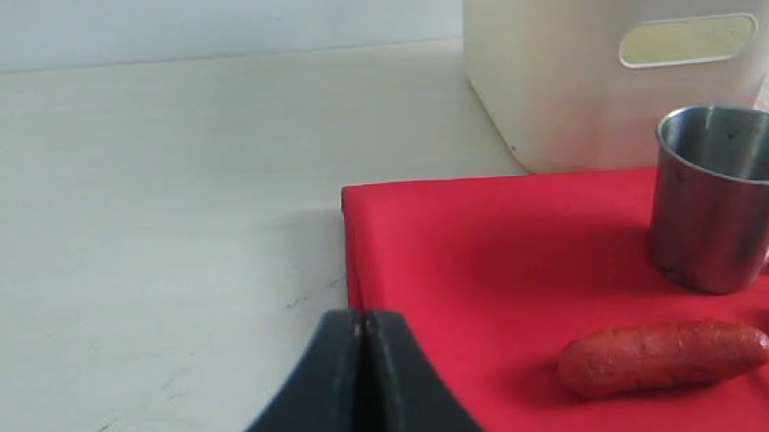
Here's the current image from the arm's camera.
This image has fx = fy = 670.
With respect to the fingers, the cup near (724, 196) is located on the right.
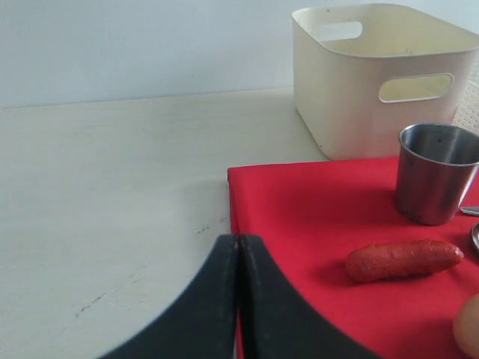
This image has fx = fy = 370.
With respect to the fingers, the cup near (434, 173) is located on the right.
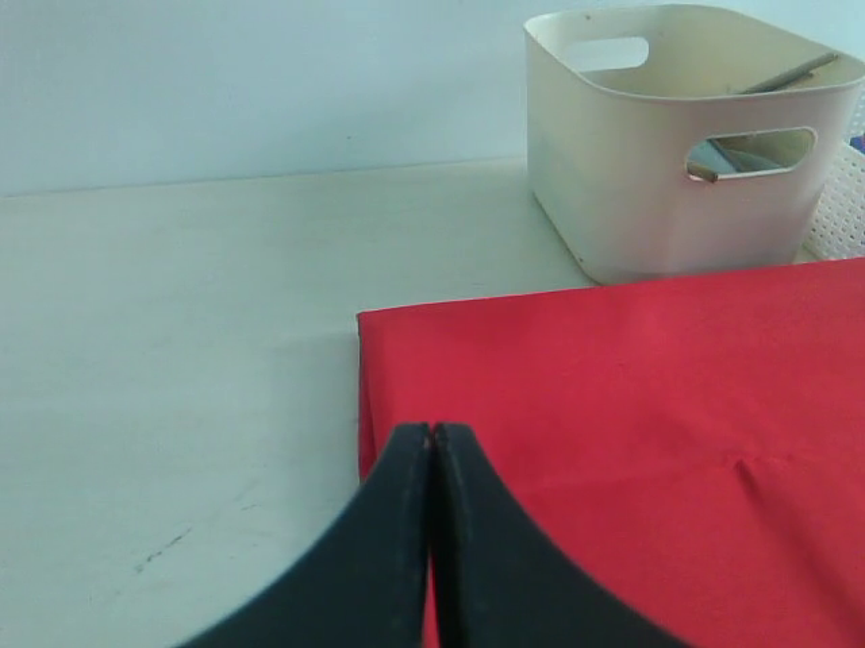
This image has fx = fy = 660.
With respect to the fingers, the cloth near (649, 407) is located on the right.
